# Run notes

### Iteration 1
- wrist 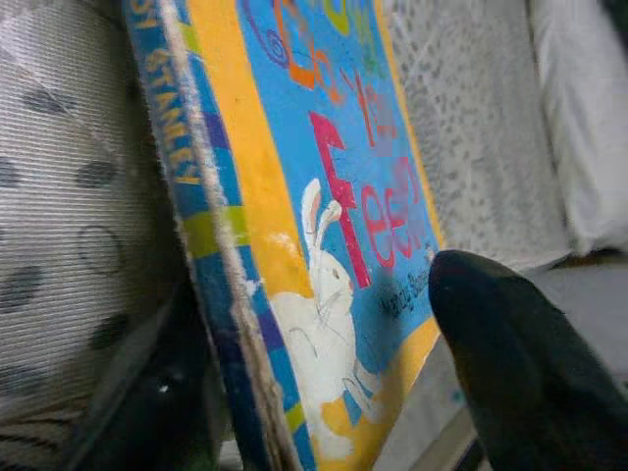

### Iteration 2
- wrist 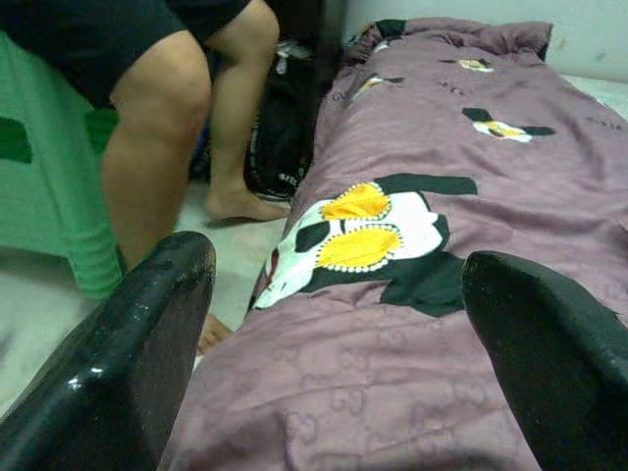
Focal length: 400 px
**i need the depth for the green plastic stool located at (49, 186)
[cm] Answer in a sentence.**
Along the camera's viewing axis, the green plastic stool located at (49, 186) is 67.9 cm out.

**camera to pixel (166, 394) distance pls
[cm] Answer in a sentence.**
From the lens, pixel (166, 394) is about 7.2 cm away.

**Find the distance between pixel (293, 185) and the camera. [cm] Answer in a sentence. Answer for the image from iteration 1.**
As far as I can tell, pixel (293, 185) is 9.1 cm from the camera.

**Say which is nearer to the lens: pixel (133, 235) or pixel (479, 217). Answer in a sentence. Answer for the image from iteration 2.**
Checking pixel (133, 235) against pixel (479, 217), the one with less depth is pixel (479, 217).

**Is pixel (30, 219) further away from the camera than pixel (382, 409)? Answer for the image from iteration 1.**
no

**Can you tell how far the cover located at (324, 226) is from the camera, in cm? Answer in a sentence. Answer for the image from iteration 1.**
The range from the camera to the cover located at (324, 226) is 9.9 cm.

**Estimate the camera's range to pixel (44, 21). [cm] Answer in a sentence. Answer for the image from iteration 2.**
Pixel (44, 21) is at a depth of 47.0 cm.

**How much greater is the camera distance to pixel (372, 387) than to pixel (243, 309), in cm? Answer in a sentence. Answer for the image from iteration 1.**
Pixel (372, 387) is farther from the camera than pixel (243, 309) by 3.3 cm.

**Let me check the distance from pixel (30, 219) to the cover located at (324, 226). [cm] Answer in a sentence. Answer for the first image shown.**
From pixel (30, 219) to the cover located at (324, 226) it is 6.1 cm.

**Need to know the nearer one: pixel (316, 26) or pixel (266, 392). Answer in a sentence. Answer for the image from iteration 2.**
Between pixel (316, 26) and pixel (266, 392), the one closer to the camera is pixel (266, 392).

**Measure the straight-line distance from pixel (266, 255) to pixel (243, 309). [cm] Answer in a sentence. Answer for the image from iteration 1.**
The straight-line distance between pixel (266, 255) and pixel (243, 309) is 1.2 cm.

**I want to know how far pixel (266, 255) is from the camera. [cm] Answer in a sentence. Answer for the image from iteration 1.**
Pixel (266, 255) lies at roughly 7.2 cm from the camera.

